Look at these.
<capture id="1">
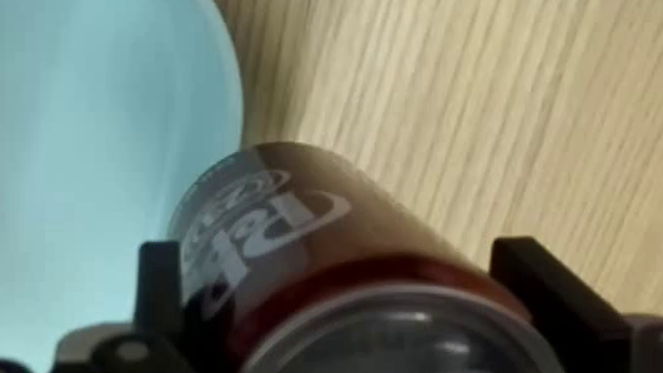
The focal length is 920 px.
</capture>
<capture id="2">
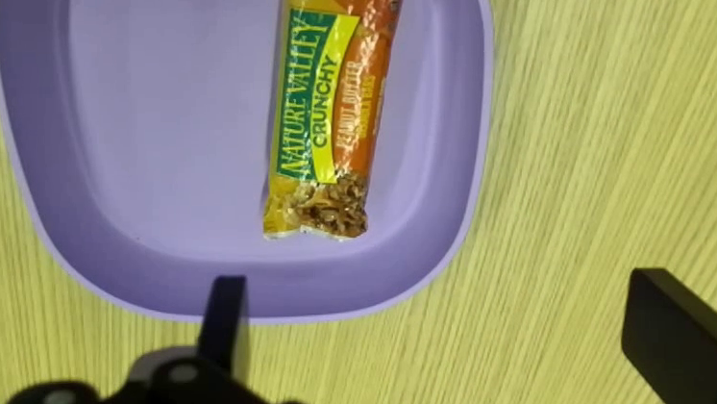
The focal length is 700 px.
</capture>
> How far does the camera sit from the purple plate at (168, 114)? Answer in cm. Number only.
30.0
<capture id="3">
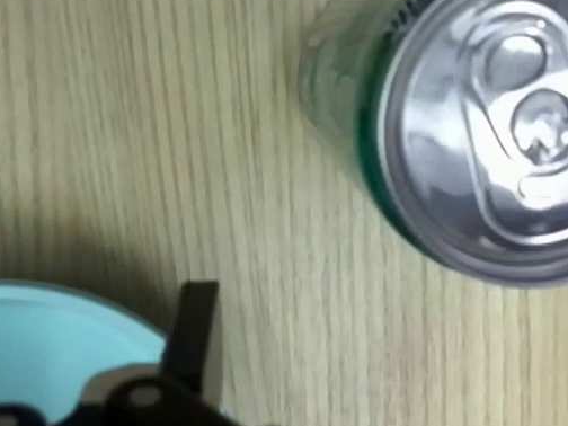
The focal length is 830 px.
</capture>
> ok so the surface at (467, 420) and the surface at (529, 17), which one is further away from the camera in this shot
surface at (467, 420)
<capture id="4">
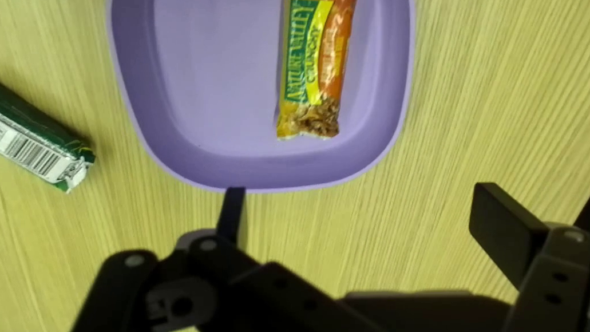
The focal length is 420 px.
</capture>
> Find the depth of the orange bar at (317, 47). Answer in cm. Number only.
25.5
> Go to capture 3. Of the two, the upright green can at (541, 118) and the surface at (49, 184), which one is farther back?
surface at (49, 184)
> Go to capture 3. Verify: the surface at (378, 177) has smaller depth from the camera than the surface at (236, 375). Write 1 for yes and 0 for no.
1
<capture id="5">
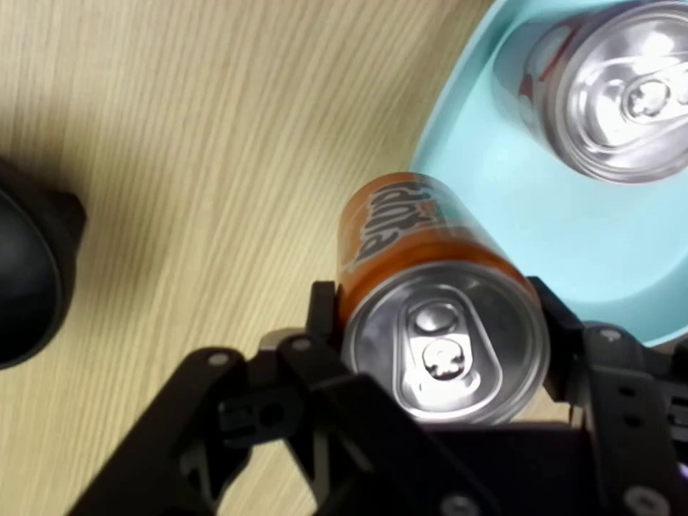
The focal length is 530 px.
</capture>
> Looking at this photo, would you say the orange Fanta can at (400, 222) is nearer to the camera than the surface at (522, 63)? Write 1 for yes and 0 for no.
1
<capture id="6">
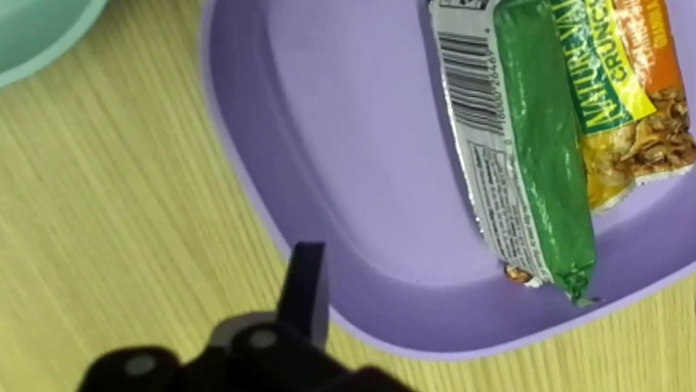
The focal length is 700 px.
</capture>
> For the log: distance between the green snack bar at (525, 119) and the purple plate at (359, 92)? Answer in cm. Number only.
6.4
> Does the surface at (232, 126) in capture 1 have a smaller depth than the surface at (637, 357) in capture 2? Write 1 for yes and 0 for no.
0
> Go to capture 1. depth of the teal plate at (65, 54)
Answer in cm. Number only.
27.0
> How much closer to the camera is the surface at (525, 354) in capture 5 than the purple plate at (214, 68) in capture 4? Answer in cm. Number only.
16.0
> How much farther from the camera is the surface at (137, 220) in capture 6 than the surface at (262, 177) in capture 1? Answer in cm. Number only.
8.6
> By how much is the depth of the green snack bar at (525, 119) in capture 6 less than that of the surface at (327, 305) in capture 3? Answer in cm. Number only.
4.1
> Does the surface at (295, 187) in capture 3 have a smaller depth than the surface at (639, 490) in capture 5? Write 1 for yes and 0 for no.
0
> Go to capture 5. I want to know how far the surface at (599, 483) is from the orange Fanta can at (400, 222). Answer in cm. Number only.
9.4
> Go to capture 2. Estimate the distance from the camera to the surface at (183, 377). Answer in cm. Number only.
11.2
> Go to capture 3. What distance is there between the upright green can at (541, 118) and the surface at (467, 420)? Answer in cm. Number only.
16.3
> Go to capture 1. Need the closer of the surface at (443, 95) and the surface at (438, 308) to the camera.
surface at (438, 308)
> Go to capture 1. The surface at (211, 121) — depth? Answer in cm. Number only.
26.6
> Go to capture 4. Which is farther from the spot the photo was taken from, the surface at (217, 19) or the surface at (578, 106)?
surface at (578, 106)
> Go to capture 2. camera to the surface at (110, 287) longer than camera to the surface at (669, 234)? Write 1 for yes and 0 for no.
0
